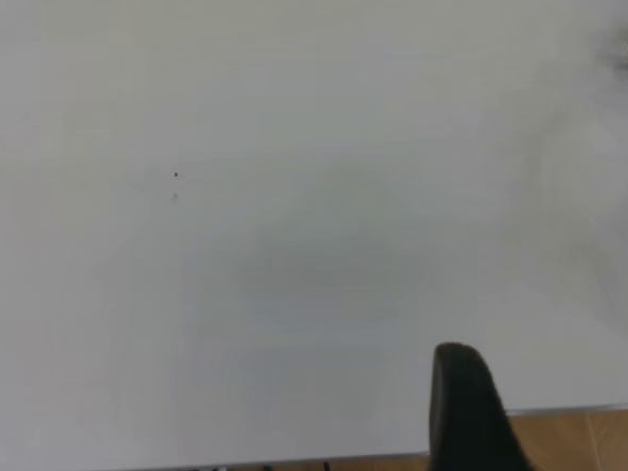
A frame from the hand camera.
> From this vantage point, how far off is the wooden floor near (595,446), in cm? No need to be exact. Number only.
162
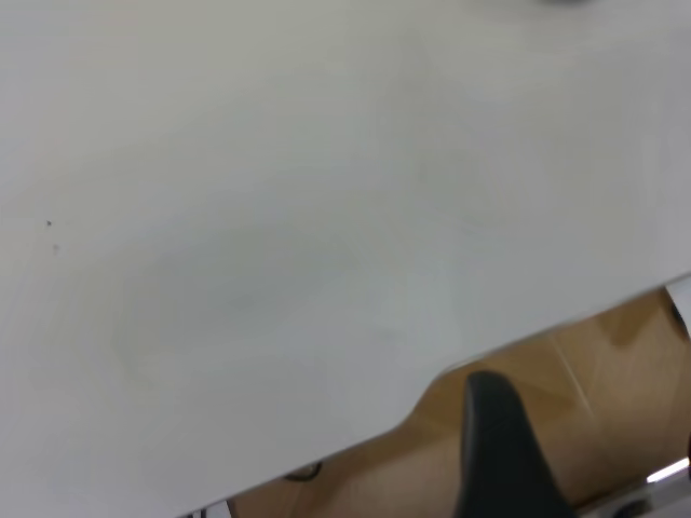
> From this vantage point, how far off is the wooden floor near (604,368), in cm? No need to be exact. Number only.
146
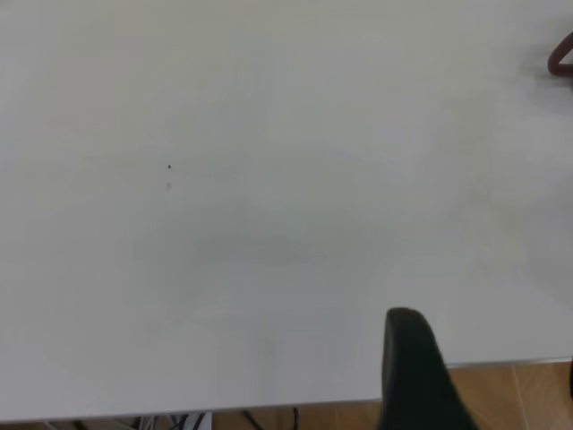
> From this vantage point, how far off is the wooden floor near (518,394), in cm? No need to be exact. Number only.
163
